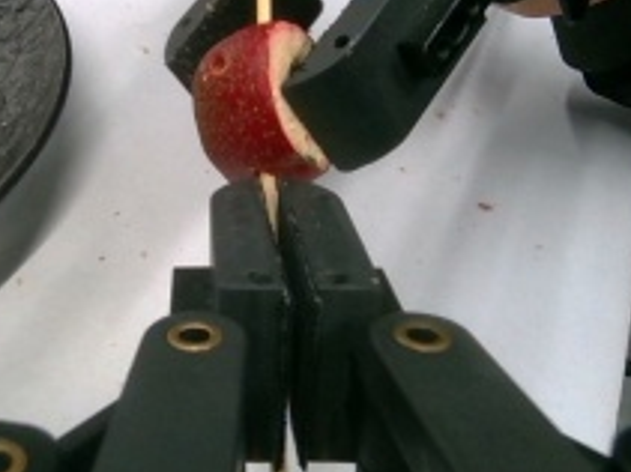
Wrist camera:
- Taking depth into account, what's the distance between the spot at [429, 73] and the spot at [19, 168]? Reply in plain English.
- About 10.4 cm apart.
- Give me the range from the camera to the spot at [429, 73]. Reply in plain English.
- I'd say 11.7 cm.
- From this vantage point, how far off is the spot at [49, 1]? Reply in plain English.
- The depth is 20.5 cm.
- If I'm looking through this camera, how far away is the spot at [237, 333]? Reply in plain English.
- 7.1 cm or so.
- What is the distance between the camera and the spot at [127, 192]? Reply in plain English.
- It's 19.0 cm away.
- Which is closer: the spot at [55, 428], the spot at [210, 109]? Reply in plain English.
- Closer: the spot at [210, 109]
